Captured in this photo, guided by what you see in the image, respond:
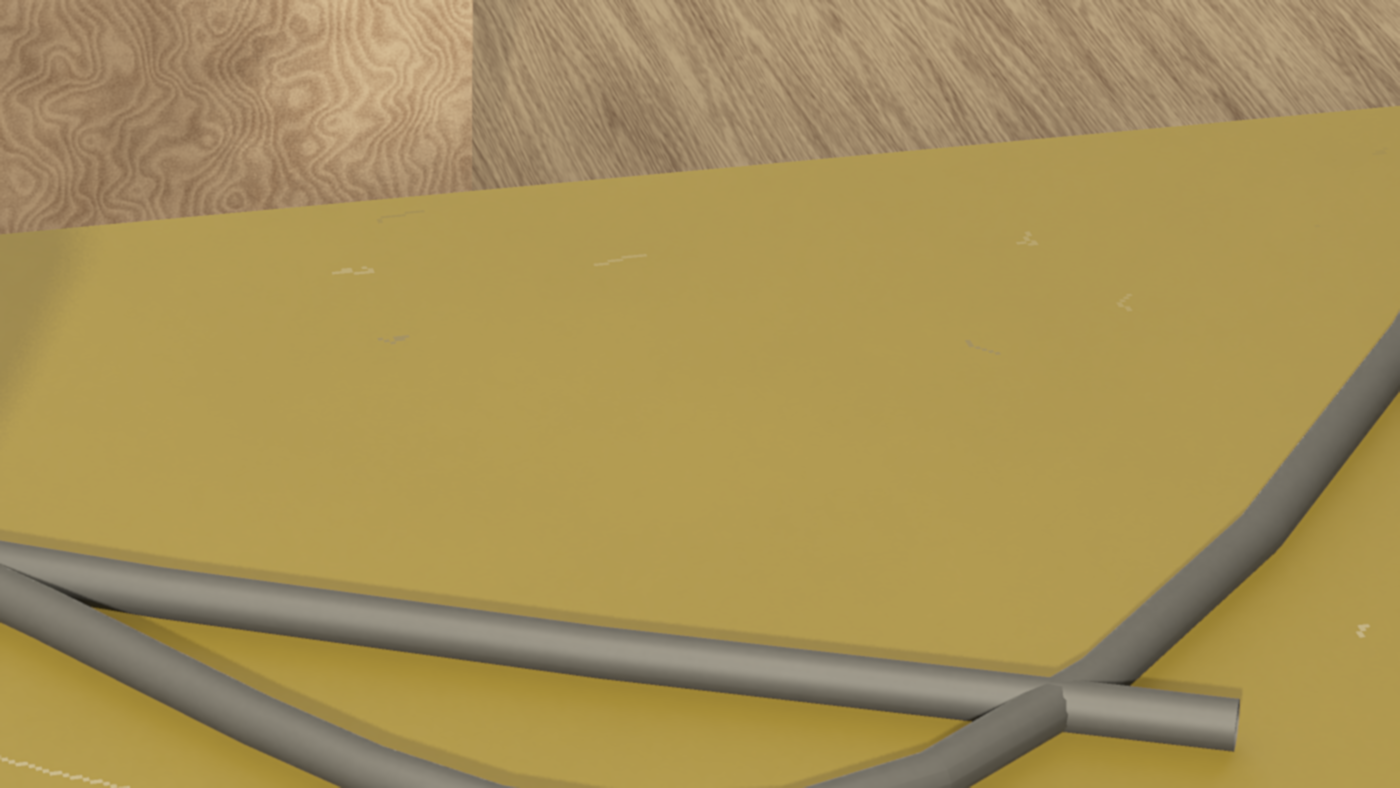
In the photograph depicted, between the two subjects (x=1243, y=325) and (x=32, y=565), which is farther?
(x=1243, y=325)

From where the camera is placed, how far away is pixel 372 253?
771mm

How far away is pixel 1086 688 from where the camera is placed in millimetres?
658

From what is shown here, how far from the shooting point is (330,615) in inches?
26.48

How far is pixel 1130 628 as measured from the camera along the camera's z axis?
0.671 meters

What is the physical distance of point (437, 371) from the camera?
740mm

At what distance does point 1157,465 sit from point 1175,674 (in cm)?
5.3

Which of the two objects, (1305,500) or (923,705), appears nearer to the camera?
(923,705)

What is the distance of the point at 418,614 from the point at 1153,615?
89 mm

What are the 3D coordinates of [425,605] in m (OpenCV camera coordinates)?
(-0.033, 0.026, 0.672)

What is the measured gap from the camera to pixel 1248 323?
75.8 centimetres

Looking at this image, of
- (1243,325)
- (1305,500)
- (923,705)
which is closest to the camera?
(923,705)

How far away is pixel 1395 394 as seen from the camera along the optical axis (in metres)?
0.734

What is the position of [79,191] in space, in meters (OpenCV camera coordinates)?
(-0.299, -0.098, 2.673)

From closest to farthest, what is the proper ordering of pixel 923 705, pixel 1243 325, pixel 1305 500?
1. pixel 923 705
2. pixel 1305 500
3. pixel 1243 325

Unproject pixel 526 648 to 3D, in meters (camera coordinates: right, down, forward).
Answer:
(-0.021, 0.031, 0.668)

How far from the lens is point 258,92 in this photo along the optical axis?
8.770ft

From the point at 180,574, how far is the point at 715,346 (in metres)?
0.101

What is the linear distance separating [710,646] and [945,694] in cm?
2.9

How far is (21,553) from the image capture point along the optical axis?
682 millimetres

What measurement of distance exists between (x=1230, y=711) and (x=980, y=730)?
30mm
